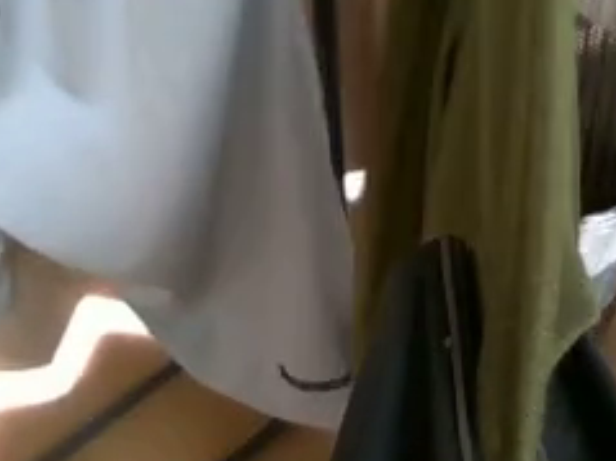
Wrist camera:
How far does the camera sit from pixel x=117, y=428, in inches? 43.1
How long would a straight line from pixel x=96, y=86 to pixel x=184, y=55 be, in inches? 3.0
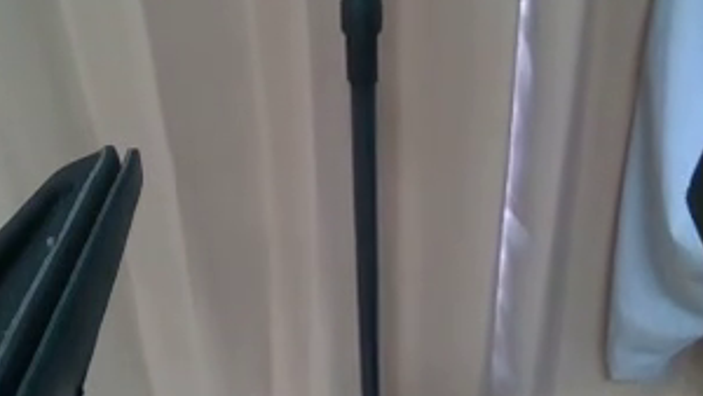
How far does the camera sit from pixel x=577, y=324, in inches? 41.0
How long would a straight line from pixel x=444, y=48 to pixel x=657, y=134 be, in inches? 9.4
